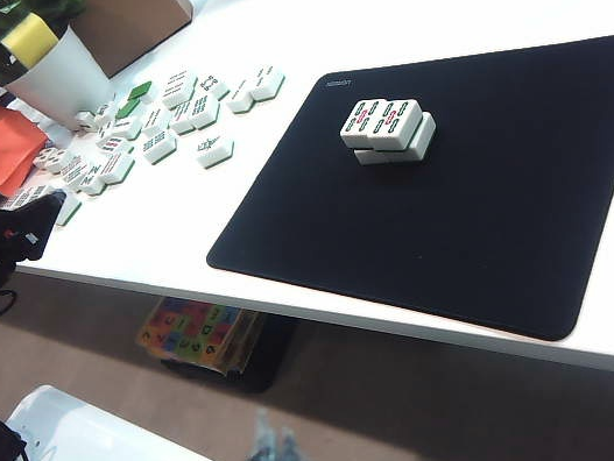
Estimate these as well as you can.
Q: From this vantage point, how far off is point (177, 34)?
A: Approximately 106.0 centimetres.
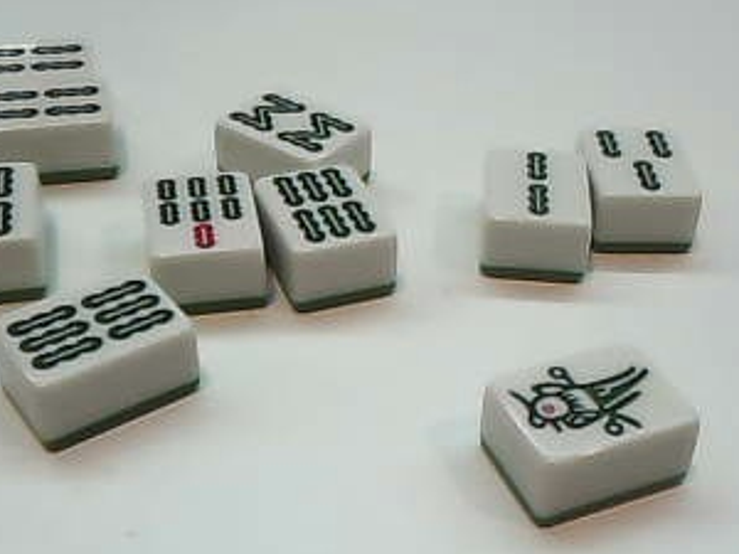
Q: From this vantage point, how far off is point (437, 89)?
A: Approximately 44.3 centimetres.
